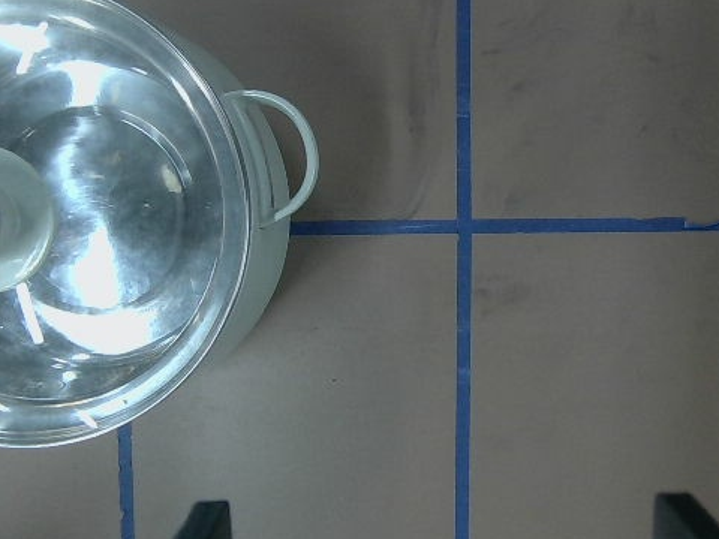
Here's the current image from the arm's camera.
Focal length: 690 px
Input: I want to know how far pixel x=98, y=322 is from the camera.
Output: About 45.4 centimeters.
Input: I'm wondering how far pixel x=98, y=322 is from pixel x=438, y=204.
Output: I get 23.8 centimeters.
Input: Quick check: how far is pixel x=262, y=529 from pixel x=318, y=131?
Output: Roughly 29.0 centimeters in a straight line.
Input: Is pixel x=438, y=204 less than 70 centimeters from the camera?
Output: Yes
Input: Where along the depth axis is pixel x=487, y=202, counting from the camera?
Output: That's 47.7 centimeters.
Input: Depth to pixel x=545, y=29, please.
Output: I'd estimate 46.2 centimeters.
